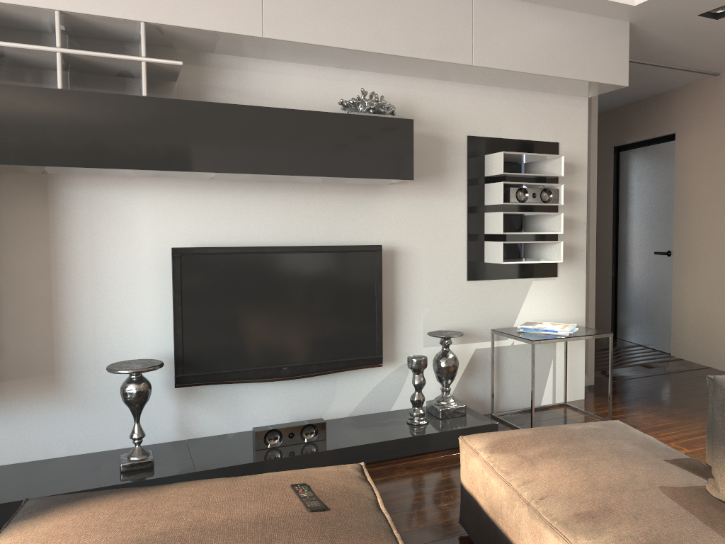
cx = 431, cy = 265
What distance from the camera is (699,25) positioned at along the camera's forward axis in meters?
3.99

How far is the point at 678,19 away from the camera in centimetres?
388

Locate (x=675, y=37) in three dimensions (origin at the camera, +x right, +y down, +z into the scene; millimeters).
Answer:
(1663, -1555, 4239)

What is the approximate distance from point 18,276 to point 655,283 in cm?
530

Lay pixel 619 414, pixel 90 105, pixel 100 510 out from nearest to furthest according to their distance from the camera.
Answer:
pixel 100 510 < pixel 90 105 < pixel 619 414

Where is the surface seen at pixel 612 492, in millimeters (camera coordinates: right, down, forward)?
(533, 666, 1829)

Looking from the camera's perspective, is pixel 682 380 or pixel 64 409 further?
pixel 682 380

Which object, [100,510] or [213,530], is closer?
[213,530]

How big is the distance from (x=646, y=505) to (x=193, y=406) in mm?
2373

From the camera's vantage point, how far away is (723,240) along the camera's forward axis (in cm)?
524

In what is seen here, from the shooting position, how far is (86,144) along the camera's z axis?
263 cm

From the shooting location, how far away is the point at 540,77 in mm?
3706

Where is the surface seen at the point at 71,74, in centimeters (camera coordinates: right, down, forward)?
(-168, -89, 290)

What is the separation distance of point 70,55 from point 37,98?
0.23 m

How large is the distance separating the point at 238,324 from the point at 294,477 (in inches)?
54.2

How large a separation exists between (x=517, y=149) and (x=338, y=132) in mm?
1380

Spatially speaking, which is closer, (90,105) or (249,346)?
(90,105)

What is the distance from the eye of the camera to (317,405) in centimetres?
354

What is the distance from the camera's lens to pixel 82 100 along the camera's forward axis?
8.58ft

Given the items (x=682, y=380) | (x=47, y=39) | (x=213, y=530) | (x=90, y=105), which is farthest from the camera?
(x=682, y=380)

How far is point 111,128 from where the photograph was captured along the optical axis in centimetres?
267

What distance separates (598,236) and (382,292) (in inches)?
160

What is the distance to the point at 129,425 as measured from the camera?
3.11m
